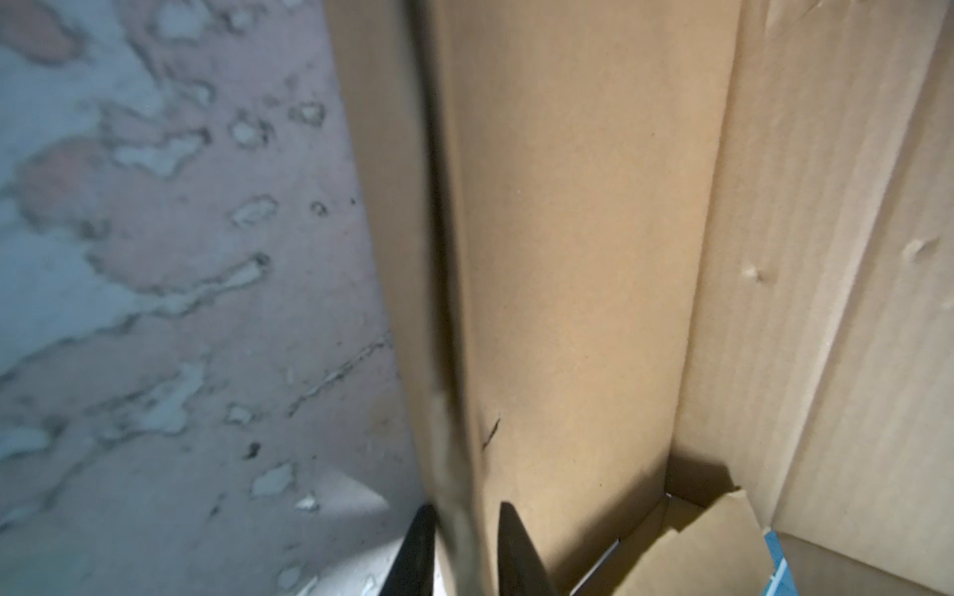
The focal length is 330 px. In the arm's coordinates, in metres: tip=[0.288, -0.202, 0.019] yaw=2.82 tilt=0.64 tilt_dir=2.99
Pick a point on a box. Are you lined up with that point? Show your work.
Box: at (657, 185)
Where the gripper would land if lowered straight down: (460, 519)
Offset right in the picture ~ 0.090 m
Offset up in the picture ~ 0.083 m
Picture right, in the arm's axes = (cos(yaw), sin(yaw)) = (cos(2.82), sin(2.82)) = (-0.949, 0.316)
Picture up, in the arm's axes = (-sin(yaw), cos(yaw)) = (-0.316, -0.949)
Move = offset right * picture right + offset up * picture up = 0.090 * (-0.949, 0.316) + 0.083 * (-0.316, -0.949) = (-0.112, -0.050) m
Target = tip + move = (0.288, -0.202) + (-0.112, -0.050) = (0.176, -0.252) m
Distance to move = sqrt((-0.112)**2 + (-0.050)**2) = 0.123 m
Lined up (within 0.02 m)? 0.123 >= 0.02, so no
